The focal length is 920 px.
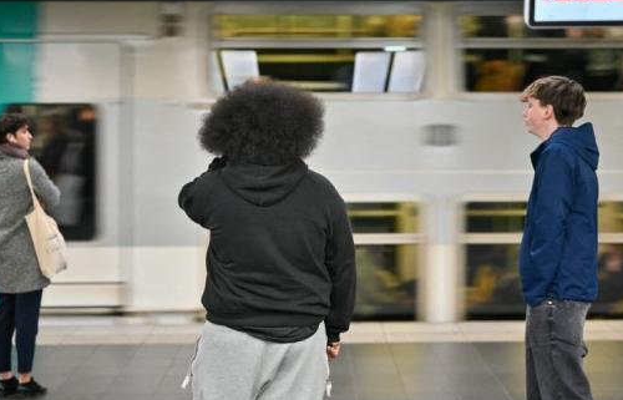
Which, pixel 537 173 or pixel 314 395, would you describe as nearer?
pixel 314 395

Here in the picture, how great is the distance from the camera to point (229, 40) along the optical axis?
7152 millimetres

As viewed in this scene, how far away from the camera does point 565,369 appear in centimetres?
367

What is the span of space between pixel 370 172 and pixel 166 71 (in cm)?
177

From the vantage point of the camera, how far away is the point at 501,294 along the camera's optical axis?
7.28 m

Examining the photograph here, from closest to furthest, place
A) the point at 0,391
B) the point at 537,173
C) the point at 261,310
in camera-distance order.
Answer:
the point at 261,310, the point at 537,173, the point at 0,391

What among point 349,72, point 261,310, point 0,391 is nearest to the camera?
point 261,310

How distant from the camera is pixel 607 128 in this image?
282 inches

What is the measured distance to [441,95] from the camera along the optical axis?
7.12m

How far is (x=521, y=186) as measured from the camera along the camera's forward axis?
7.15 metres

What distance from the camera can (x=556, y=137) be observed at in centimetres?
375

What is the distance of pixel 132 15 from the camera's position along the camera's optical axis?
7.21m

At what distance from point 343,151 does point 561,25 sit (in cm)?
195

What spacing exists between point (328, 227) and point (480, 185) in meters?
4.47

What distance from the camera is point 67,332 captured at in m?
7.25

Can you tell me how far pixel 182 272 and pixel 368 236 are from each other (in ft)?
4.80

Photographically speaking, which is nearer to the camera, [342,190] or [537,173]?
[537,173]

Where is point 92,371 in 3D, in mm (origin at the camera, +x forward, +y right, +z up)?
(6265, -1458, -1147)

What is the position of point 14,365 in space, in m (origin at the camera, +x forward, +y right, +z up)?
(6.48, -2.04, -1.14)

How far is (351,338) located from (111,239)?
2.01m

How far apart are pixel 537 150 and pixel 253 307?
1602mm

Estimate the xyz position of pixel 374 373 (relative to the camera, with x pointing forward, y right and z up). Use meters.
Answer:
(6.14, 0.42, -1.15)

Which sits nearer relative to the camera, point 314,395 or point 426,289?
point 314,395
